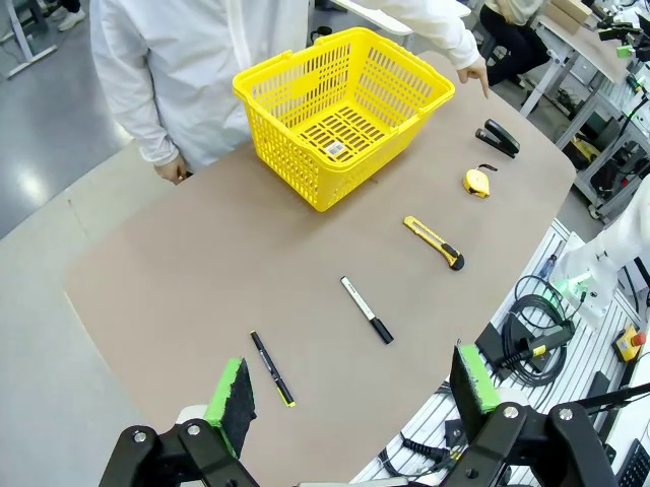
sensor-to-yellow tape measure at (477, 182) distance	76.5 centimeters
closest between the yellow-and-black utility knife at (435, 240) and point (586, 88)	The yellow-and-black utility knife at (435, 240)
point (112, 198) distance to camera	161.9 centimeters
